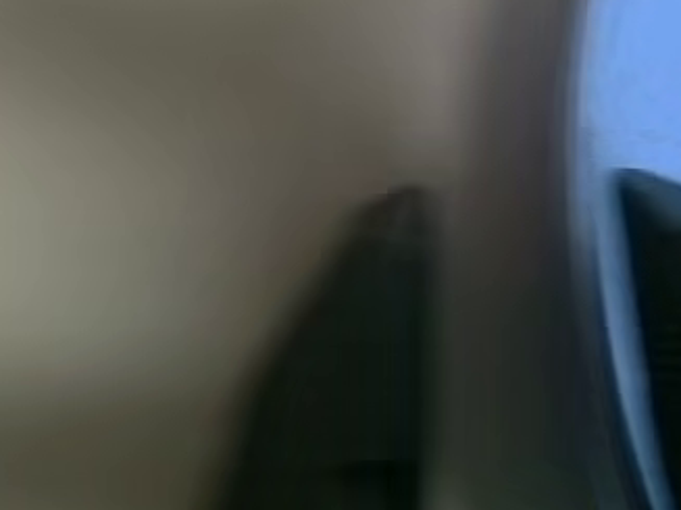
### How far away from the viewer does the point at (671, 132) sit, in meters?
Approx. 0.116 meters

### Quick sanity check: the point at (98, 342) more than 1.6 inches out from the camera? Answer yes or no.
Yes

